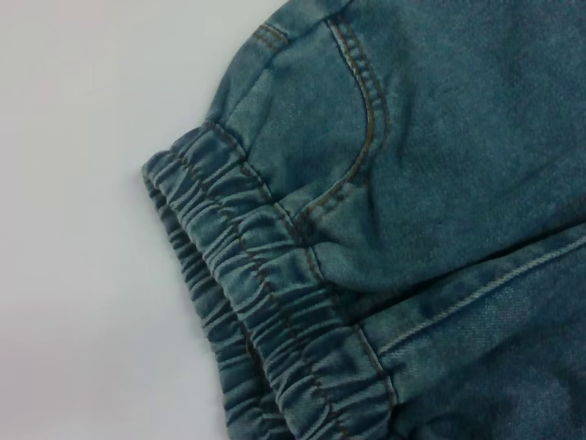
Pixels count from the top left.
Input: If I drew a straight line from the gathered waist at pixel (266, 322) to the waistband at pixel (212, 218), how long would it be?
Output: 5.4 centimeters
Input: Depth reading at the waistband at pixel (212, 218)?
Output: 25.5 centimeters
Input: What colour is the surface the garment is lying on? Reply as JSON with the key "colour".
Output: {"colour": "light grey"}
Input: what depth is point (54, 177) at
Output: 28.5 centimeters
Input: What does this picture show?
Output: It shows part of a blue denim garment with an elasticated waistband, lying on a plain pale surface.
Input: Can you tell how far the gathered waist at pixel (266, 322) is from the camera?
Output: 23.8 centimeters
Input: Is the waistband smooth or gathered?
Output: Gathered
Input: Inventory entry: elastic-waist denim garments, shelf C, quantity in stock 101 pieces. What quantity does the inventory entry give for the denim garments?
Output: The inventory entry gives a quantity of 101 pieces.
